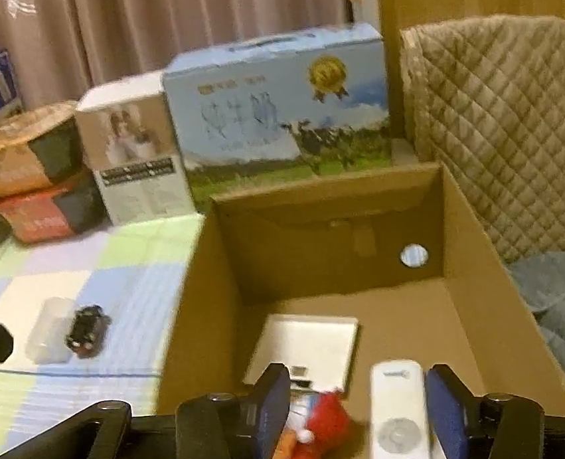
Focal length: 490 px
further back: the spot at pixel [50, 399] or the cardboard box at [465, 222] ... The spot at pixel [50, 399].
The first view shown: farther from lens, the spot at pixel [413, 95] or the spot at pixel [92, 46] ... The spot at pixel [92, 46].
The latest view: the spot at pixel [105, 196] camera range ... 68.0 cm.
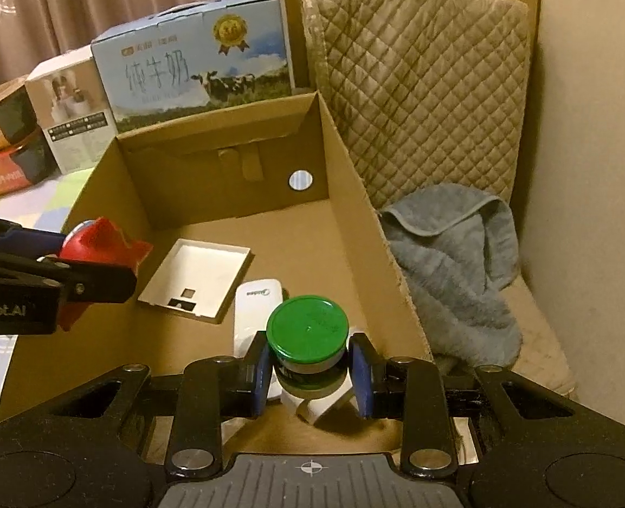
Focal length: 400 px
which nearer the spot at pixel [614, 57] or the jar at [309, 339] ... The jar at [309, 339].
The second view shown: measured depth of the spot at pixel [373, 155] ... 72.1 cm.
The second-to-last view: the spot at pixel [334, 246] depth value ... 46.5 cm.
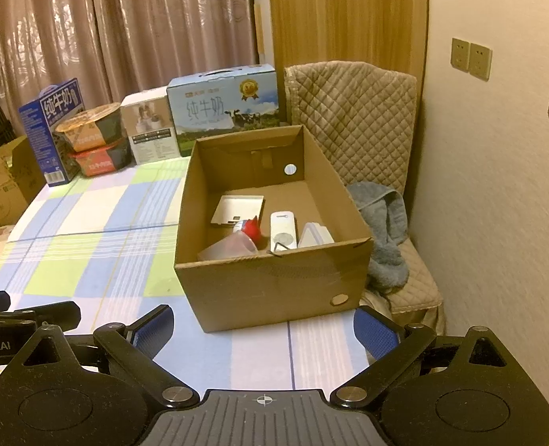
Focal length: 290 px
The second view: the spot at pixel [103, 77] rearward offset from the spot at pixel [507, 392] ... 41.4 cm.
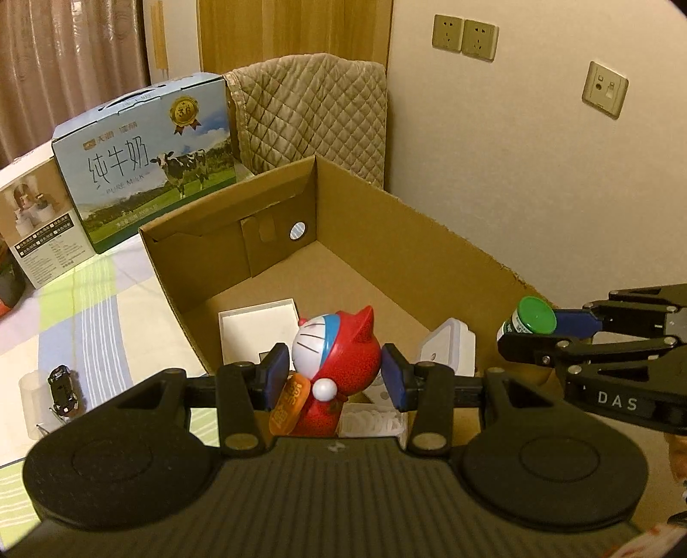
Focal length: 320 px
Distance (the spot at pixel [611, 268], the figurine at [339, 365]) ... 70.6 cm.
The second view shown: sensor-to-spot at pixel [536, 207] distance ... 81.4 cm.
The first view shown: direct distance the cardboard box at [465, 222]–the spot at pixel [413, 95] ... 35.7 cm.
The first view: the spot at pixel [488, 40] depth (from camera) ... 64.3 cm.
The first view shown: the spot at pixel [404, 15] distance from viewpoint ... 67.3 cm.
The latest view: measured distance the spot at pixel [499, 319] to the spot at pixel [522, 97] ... 54.7 cm.
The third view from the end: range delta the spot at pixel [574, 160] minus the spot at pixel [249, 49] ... 13.3 cm.
